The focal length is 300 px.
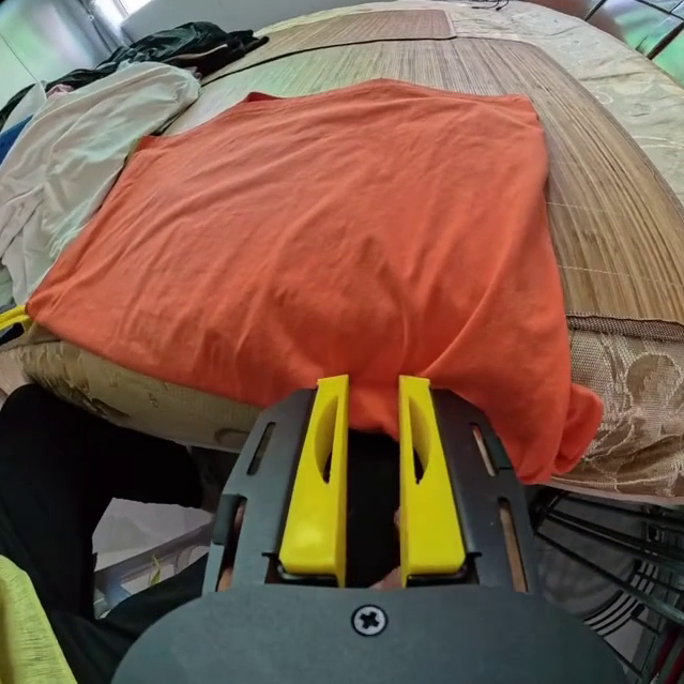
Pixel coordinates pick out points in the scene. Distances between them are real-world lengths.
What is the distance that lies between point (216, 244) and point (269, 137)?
0.607 feet

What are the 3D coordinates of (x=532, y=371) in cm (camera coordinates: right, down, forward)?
(9.4, 1.2, 12.9)

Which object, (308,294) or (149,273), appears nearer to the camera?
(308,294)

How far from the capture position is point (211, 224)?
0.27 meters

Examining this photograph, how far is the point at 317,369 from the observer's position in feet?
0.60

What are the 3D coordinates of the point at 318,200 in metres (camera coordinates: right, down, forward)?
(-0.021, -0.118, 0.240)

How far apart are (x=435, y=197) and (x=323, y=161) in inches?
4.87

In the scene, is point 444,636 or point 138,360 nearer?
point 444,636

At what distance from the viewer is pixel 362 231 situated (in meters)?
0.21

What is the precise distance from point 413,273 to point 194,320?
165 mm

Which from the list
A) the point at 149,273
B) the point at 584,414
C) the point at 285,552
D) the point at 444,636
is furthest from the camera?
the point at 149,273

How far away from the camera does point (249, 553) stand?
56mm

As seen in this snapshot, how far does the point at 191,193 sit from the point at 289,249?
0.20 metres

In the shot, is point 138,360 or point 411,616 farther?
point 138,360

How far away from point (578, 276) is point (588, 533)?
44.2cm

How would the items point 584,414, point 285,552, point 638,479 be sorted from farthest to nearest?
point 638,479 > point 584,414 > point 285,552

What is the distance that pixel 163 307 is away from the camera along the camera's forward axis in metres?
0.24

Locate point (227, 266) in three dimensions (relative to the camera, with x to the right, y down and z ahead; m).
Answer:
(-0.093, -0.063, 0.234)

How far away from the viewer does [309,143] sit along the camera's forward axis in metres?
0.29

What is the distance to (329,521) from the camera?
0.06 m

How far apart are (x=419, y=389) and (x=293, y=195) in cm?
21.9

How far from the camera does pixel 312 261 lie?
0.21 m

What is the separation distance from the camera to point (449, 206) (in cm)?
20.3
